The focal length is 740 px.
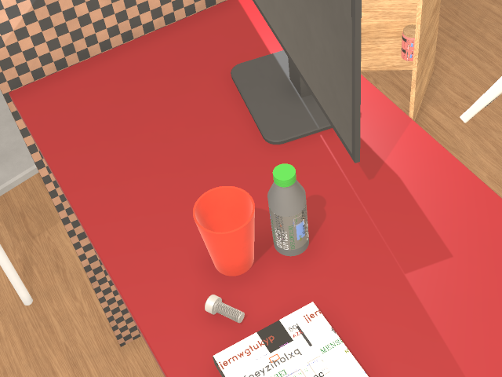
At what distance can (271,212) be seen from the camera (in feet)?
3.313

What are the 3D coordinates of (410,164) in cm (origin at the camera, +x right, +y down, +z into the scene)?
(24.8, -3.7, 115.4)

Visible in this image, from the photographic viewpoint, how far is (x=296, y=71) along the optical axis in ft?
4.072

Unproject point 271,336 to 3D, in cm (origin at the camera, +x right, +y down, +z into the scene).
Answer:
(2.7, 19.0, 95.3)

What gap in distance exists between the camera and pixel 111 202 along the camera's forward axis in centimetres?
116.6

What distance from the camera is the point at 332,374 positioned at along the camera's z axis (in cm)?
91.0

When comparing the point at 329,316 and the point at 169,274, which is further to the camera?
the point at 169,274

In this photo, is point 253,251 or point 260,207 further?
point 260,207

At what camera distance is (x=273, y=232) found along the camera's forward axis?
3.422 feet

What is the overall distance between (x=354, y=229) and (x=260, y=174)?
183 millimetres

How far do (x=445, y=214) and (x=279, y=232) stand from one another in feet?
0.825

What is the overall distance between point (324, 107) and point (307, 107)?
0.450ft

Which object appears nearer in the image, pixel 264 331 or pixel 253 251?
pixel 264 331

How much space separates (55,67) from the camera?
139.3cm

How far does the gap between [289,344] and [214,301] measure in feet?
0.393

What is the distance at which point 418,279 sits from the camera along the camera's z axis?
1013 mm

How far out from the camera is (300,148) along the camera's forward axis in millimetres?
1201
